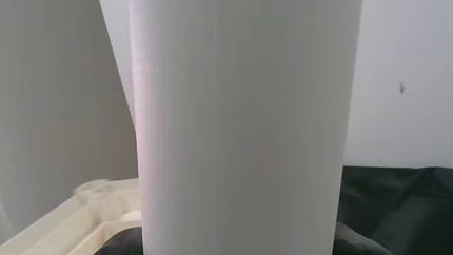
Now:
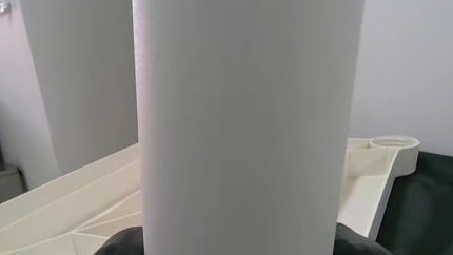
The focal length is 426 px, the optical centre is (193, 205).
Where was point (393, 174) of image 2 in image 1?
hidden
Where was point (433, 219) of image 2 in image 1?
hidden
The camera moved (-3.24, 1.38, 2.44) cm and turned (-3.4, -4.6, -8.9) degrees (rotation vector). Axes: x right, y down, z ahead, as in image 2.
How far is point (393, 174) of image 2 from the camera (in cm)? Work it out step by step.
Match in image 1: hidden, so can't triangulate
Estimated depth ≈ 45.0 cm
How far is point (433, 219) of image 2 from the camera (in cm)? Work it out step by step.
Match in image 1: hidden, so can't triangulate
Estimated depth ≈ 35.4 cm
